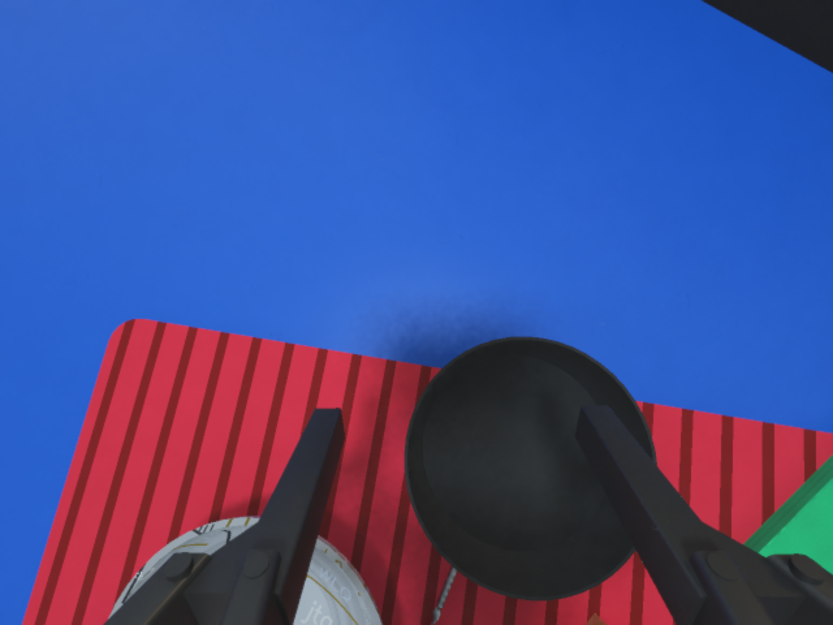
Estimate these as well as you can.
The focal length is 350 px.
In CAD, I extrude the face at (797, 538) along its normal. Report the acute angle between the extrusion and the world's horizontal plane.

Approx. 90 degrees

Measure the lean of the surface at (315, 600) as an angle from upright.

Approx. 90 degrees

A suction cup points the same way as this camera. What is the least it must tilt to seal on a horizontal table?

Approx. 10 degrees

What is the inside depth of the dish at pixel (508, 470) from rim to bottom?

Approx. 2.4cm

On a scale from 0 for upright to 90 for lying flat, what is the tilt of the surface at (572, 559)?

Approx. 18 degrees

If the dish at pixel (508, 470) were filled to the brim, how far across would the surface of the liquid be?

Approx. 10.1cm

